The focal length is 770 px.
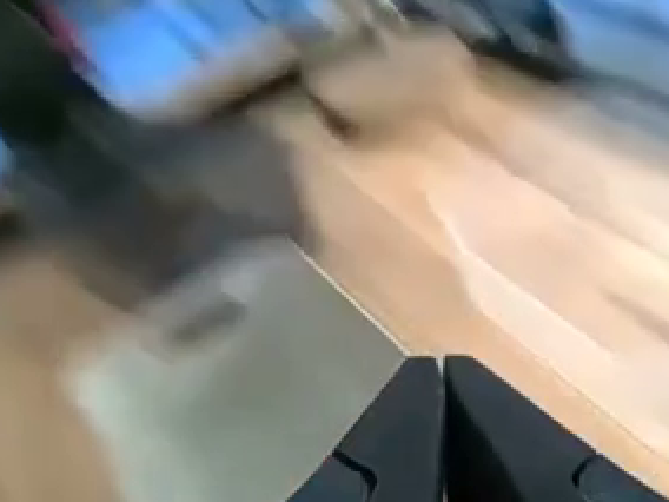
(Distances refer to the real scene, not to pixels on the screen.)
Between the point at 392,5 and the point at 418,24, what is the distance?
6.4cm

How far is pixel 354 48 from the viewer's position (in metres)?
0.705

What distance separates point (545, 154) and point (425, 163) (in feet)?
0.301

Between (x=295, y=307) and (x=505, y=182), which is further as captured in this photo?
(x=505, y=182)

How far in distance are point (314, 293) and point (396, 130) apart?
10.47 inches

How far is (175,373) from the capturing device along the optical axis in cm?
42.5

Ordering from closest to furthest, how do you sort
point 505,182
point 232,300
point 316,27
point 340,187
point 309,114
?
point 232,300 < point 505,182 < point 340,187 < point 309,114 < point 316,27

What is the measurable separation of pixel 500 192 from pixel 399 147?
11.3 cm

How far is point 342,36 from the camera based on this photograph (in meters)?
0.759

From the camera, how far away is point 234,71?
77.3cm

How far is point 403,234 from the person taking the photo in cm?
53.4

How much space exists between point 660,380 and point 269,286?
0.697 feet

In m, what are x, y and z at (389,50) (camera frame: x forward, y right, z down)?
(0.685, 0.051, -0.179)

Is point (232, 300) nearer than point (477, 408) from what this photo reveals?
No

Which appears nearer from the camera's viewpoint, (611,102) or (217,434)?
(217,434)

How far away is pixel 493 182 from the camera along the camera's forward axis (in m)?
0.549

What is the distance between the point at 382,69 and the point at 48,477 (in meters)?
0.412

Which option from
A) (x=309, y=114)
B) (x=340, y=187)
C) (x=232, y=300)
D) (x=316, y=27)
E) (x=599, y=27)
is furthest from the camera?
(x=599, y=27)

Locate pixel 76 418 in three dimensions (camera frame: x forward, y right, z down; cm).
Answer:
(49.1, -16.2, 10.5)

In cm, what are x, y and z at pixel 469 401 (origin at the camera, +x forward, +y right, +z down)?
(8.8, 1.6, 1.7)

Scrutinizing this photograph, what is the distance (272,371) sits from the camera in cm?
45.1

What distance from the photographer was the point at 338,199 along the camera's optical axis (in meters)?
0.591

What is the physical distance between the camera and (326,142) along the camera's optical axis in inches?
26.07
